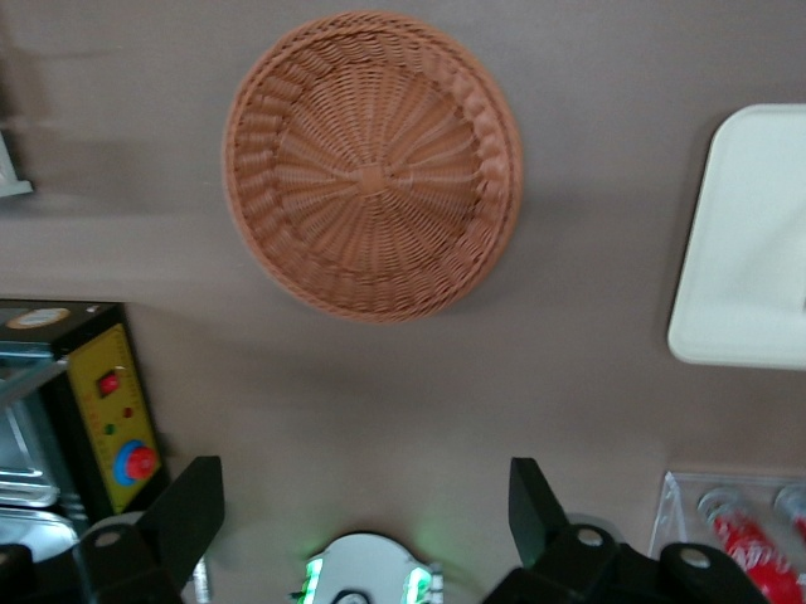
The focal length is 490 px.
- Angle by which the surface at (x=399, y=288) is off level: 49 deg
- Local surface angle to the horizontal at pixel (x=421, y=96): 5 deg
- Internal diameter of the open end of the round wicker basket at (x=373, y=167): 27.8 cm
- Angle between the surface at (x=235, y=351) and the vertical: 90 deg
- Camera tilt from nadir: 24 deg
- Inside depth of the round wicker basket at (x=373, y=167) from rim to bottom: 4.3 cm
